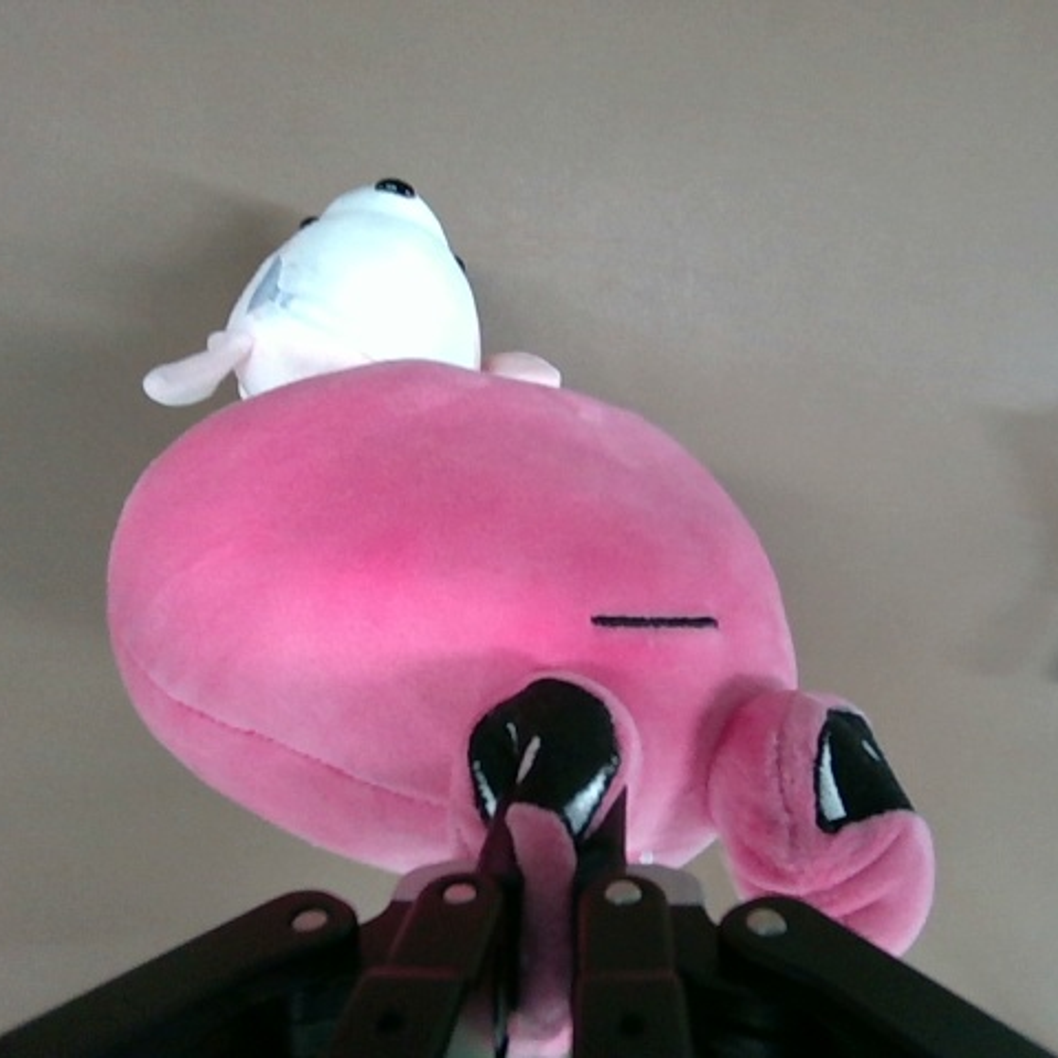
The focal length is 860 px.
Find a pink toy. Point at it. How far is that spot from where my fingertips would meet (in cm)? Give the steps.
Where the fingertips would meet: at (561, 861), depth ~ 16.4 cm
Pink toy: at (424, 596), depth ~ 17.3 cm
Forward = object depth - fingertip depth = 17.3 - 16.4 = 0.9 cm
Right of the fingertips ~ -2.8 cm
Down from the fingertips ~ -5.1 cm
Distance = sqrt(forward**2 + right**2 + down**2) = sqrt(0.9**2 + (-2.8)**2 + (-5.1)**2) = 5.9 cm
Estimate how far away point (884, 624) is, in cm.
70.6
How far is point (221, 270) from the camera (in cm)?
44.5
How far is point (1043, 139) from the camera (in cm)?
62.6
